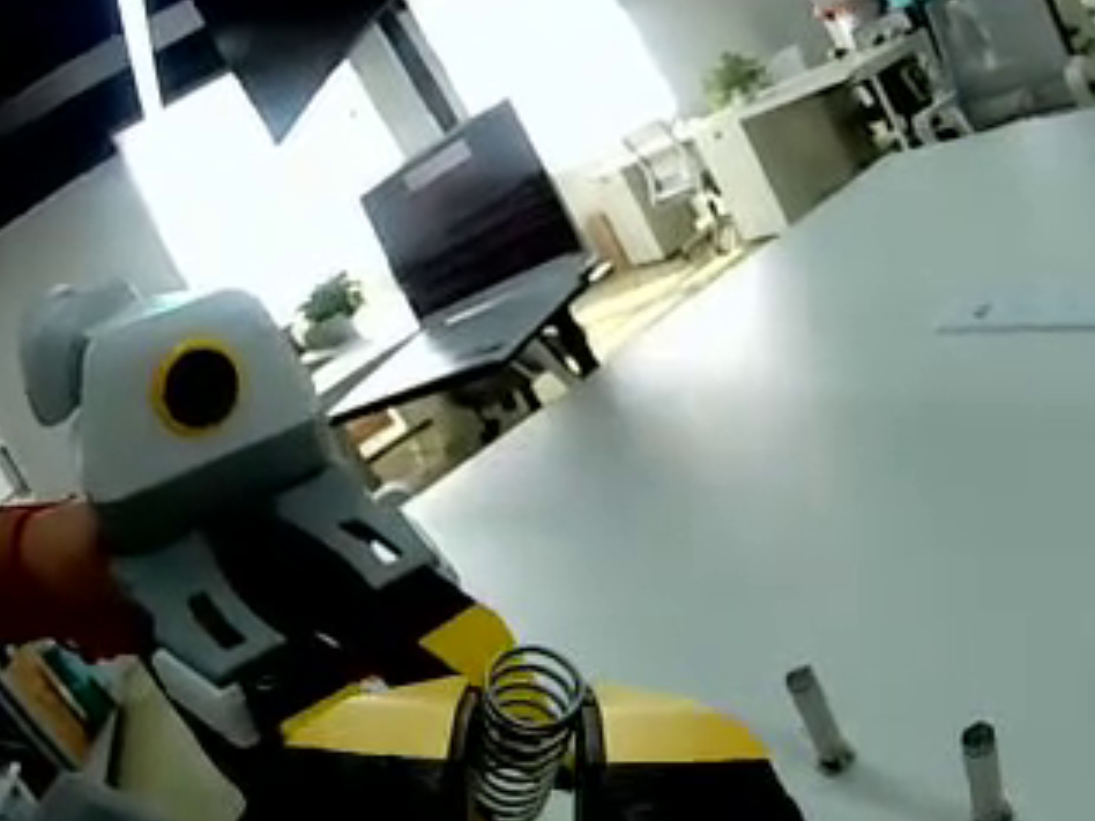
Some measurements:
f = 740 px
Would carrying the dark monitor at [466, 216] to the white power strip move it farther from the camera or closer to the camera? Answer in JSON. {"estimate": "closer"}
Answer right or left: where is the white power strip relative to the dark monitor in the photo? Answer in JSON. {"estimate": "right"}
Find the green potted plant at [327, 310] in the image. Is the white power strip to the right or left of it? Answer in JSON. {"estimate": "right"}
